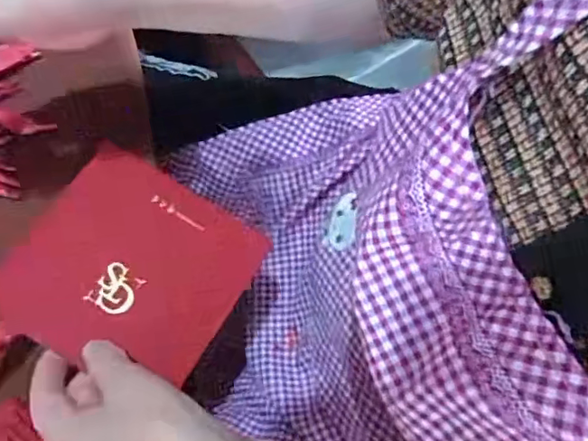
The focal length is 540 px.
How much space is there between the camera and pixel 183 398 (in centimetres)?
28.3

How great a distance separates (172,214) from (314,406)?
0.581 ft

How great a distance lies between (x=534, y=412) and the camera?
19.4cm

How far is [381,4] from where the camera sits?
0.370 meters

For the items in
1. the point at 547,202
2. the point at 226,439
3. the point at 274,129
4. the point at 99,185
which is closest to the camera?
the point at 547,202

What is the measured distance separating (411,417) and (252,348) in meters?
0.222

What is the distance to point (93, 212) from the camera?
0.362 m

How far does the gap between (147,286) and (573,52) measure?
0.880 feet

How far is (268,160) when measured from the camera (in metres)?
0.444

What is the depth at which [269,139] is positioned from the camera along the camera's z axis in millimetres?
446

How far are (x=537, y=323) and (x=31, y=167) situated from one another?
1.111 feet

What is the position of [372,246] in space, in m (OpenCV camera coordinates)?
(0.034, 0.011, 0.239)

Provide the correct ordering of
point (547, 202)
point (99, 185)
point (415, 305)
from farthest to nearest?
point (99, 185) > point (415, 305) > point (547, 202)

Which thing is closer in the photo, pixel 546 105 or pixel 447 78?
pixel 546 105

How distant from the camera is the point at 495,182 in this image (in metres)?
0.235

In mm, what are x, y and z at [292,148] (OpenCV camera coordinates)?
(-2, -59, 446)

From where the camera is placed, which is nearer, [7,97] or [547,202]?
[547,202]

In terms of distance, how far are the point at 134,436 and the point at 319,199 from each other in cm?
23.3

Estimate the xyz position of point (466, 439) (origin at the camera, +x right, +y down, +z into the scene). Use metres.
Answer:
(0.069, 0.088, 0.223)

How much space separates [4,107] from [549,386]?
387 millimetres

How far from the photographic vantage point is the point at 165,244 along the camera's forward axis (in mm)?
365

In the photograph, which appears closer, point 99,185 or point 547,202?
point 547,202

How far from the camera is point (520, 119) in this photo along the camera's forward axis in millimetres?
230
